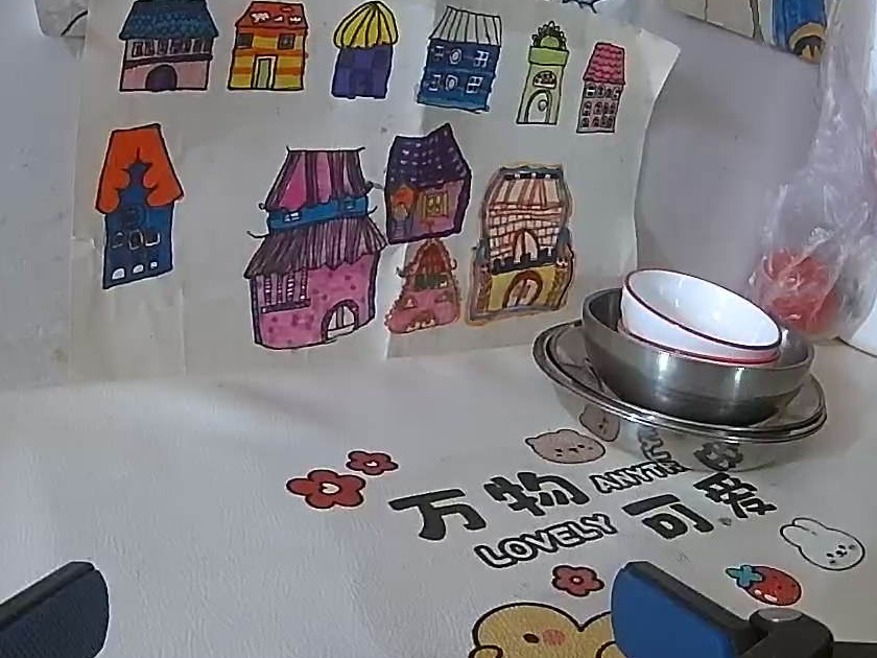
1. Depth reading at the steel bowl at pixel column 678, row 384?
347 millimeters.
2. How far does the house drawing at pixel column 312, row 267 extend at its longest?
109 millimeters.
